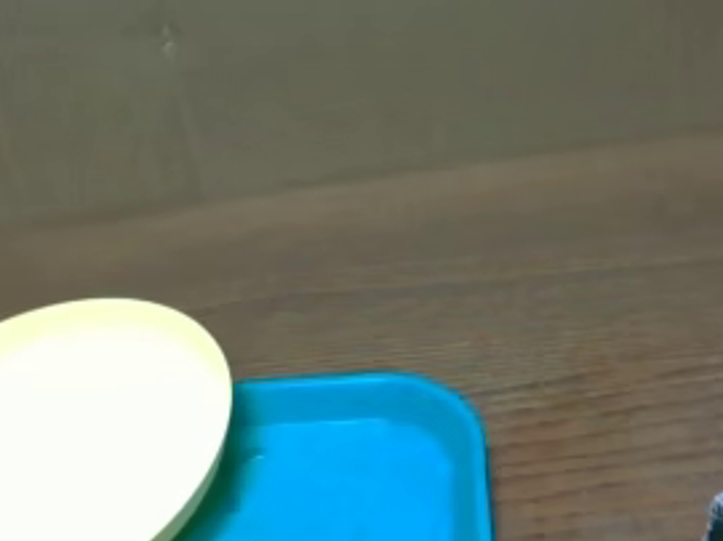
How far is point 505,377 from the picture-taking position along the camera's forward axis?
16.26 inches

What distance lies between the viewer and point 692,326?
0.42m

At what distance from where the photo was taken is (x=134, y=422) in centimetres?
40.5

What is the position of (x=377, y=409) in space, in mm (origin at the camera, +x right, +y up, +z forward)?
(6, -61, 389)

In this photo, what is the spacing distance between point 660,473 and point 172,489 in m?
0.20

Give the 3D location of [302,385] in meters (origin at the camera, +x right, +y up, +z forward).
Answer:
(-0.028, -0.052, 0.398)

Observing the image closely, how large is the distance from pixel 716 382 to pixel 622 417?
45 mm

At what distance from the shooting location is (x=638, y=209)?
532 millimetres

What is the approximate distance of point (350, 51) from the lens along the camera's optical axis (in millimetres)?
594

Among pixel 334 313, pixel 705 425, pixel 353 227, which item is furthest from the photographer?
pixel 353 227

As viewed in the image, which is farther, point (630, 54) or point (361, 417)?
point (630, 54)

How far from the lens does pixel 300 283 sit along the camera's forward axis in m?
0.52

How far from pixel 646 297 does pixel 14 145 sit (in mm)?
457

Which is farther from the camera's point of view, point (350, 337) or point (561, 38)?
point (561, 38)

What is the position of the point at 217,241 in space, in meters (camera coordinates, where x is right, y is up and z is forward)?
(-0.100, 0.020, 0.588)

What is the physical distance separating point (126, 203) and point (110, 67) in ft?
0.35

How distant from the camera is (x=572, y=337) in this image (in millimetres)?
432

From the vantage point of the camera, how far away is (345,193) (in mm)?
621

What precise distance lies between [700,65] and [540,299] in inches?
9.45

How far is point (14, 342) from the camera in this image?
1.418 ft

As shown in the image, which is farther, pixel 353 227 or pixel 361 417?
pixel 353 227

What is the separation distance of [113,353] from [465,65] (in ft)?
1.04

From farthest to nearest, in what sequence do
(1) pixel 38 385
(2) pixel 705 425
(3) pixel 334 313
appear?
(3) pixel 334 313
(1) pixel 38 385
(2) pixel 705 425
